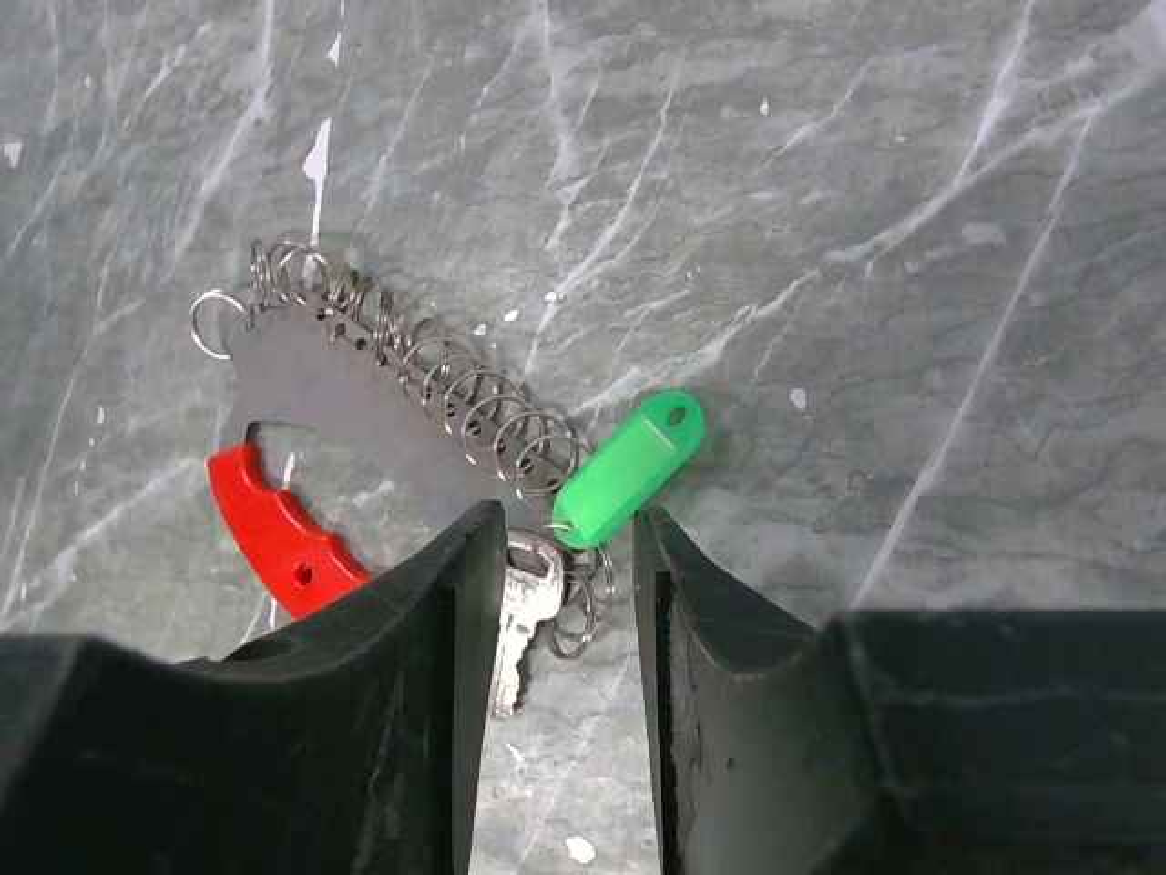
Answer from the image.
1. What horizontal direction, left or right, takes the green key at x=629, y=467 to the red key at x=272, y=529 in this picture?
Left
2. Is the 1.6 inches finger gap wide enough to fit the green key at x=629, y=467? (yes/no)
Yes
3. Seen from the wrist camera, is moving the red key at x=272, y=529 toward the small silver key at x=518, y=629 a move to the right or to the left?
Right
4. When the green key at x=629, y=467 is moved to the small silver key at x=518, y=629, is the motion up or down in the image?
Down
